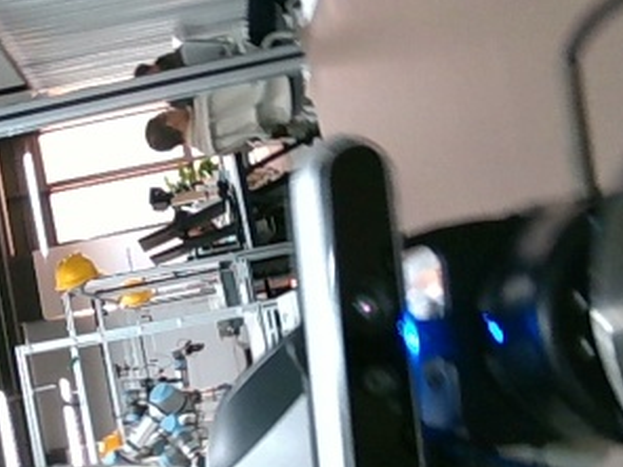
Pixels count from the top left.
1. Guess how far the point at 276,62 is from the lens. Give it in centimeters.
138 cm
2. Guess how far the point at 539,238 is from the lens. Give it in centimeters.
20 cm
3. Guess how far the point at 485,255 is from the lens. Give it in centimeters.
22 cm
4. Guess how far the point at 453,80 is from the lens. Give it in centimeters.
73 cm
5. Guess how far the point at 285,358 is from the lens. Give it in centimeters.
24 cm
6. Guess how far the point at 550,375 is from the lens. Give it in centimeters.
19 cm
